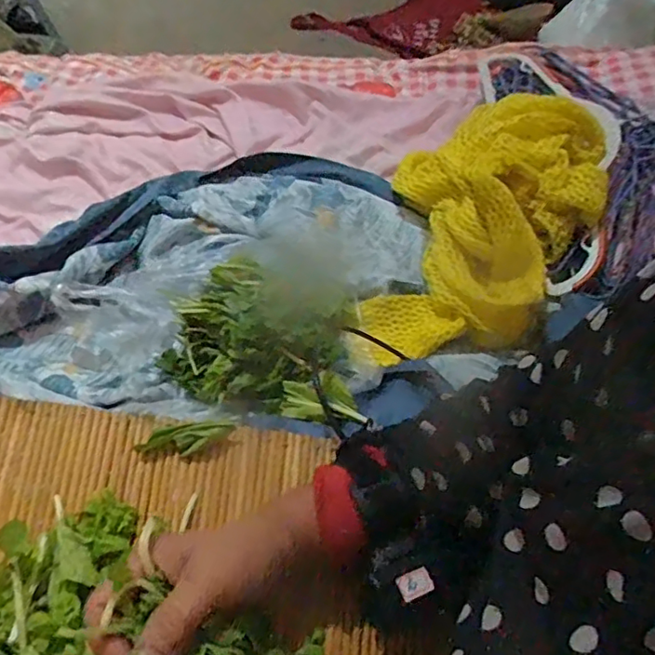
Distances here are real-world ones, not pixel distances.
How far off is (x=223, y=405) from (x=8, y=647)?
0.256 meters

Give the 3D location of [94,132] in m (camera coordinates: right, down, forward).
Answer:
(-0.338, -0.283, 0.856)

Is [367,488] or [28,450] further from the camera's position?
[28,450]

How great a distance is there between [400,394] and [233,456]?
0.589 ft

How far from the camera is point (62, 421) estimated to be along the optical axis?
431mm

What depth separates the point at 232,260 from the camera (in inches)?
25.34

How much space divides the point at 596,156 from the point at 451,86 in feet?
0.937

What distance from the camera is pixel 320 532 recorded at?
1.199ft

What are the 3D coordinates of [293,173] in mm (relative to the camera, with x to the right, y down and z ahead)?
(-45, -202, 773)

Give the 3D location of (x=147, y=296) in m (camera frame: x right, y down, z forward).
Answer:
(-0.196, -0.034, 0.641)

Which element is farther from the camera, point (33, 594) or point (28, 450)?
point (28, 450)

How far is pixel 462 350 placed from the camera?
24.13 inches

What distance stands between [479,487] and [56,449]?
0.964 feet

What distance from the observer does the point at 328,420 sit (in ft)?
1.739

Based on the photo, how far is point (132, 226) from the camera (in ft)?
2.380

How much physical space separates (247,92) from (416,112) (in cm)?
25.4

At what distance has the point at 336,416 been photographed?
533 mm

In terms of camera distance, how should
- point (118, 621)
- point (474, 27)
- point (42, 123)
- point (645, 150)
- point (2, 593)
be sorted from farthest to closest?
point (474, 27) → point (42, 123) → point (645, 150) → point (2, 593) → point (118, 621)

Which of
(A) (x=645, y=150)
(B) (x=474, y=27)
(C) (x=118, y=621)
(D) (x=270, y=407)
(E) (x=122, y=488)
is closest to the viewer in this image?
(C) (x=118, y=621)

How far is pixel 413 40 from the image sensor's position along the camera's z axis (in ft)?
6.541

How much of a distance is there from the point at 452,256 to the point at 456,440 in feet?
0.971

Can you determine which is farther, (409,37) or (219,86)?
(409,37)

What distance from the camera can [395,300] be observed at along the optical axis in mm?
636
